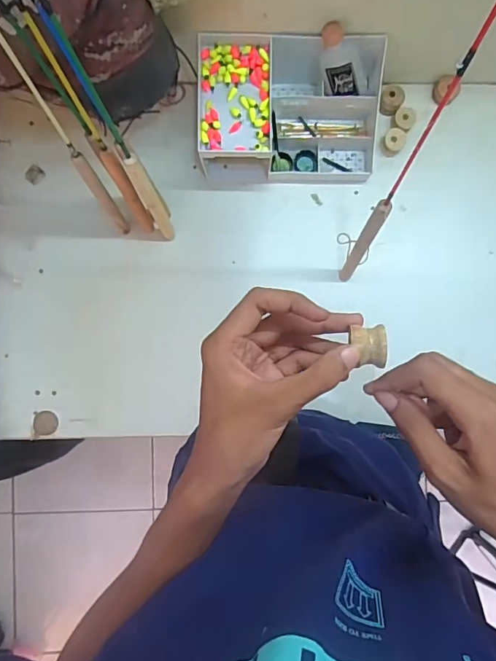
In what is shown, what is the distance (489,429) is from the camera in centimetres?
25.9

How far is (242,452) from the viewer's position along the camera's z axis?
282 mm

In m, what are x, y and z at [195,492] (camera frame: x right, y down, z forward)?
(-0.033, 0.102, 0.290)

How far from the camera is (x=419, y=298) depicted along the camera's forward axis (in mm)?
653

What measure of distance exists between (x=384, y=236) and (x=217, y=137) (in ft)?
0.881

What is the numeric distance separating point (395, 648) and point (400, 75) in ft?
2.246

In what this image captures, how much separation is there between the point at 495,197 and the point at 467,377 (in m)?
0.486

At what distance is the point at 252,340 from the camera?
31.5 centimetres

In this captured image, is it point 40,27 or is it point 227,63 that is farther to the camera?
point 227,63

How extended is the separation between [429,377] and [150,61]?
45.9cm

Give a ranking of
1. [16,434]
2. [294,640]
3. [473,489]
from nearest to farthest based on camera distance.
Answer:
[294,640] → [473,489] → [16,434]

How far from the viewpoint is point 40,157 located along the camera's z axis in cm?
66.1

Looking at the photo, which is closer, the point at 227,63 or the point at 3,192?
the point at 227,63

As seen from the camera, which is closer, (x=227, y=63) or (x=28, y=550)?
(x=227, y=63)

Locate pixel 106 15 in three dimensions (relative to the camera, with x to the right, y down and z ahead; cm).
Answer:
(-11.9, -26.7, 40.5)

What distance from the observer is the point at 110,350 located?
2.238 ft

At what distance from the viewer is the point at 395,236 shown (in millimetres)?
660

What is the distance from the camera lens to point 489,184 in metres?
0.653

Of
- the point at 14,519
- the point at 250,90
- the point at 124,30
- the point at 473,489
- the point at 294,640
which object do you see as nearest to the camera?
the point at 294,640

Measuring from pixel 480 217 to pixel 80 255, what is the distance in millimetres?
572

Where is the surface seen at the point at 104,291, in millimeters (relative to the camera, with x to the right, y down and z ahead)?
(-206, -56, 679)

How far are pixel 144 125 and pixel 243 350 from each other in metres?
0.484

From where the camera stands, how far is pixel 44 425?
65.2cm
